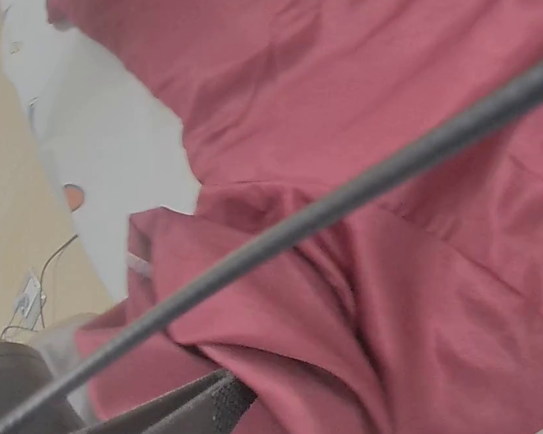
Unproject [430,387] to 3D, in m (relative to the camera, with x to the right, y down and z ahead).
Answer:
(0.060, 0.072, 0.121)

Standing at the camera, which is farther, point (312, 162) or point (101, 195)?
point (101, 195)

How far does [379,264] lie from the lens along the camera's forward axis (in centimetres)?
12.2

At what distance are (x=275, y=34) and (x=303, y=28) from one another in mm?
16

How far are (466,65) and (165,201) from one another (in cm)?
17.6

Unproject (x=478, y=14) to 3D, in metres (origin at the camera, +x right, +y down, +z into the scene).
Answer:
(0.096, -0.105, 0.132)

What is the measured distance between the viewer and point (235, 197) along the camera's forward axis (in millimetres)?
164

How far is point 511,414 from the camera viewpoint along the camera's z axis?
10.4cm

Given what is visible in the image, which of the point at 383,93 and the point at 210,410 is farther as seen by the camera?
the point at 383,93

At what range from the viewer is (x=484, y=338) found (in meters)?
0.112

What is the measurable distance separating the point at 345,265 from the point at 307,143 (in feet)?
0.189

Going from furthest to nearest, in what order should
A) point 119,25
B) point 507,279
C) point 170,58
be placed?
point 119,25, point 170,58, point 507,279

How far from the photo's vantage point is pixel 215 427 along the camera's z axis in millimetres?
87

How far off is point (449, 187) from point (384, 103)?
0.157 ft

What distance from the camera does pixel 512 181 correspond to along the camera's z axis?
0.375ft

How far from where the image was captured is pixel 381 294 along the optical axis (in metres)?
0.123

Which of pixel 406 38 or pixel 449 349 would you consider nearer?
pixel 449 349

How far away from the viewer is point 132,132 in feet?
0.769

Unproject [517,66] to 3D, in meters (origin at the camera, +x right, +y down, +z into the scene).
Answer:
(0.099, -0.066, 0.110)

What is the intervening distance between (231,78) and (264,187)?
76 mm

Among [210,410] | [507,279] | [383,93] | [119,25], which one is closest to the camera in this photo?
[210,410]

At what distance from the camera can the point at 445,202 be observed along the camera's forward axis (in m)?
0.123

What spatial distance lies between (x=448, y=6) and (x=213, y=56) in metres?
0.139
